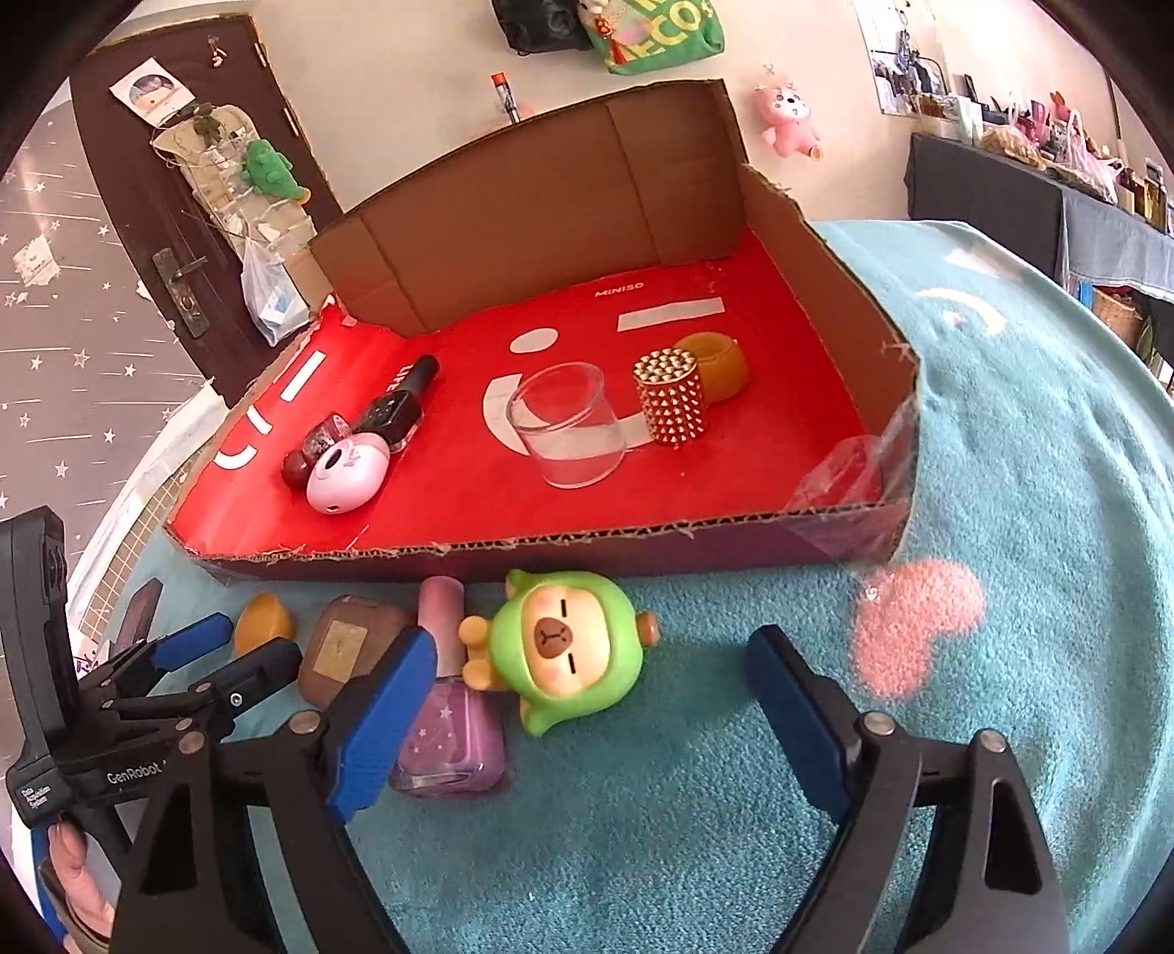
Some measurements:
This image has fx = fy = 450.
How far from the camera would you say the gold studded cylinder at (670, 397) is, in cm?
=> The gold studded cylinder at (670, 397) sits about 15.9 cm away.
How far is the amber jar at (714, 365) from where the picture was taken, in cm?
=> Somewhere near 17.3 cm.
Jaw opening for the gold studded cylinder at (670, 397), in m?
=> That'd be about 0.024 m.
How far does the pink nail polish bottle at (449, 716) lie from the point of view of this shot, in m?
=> 0.113 m from the camera.
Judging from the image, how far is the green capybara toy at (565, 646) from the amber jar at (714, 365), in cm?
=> They're about 12.8 cm apart.
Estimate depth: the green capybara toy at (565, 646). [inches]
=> 4.1 in or so.
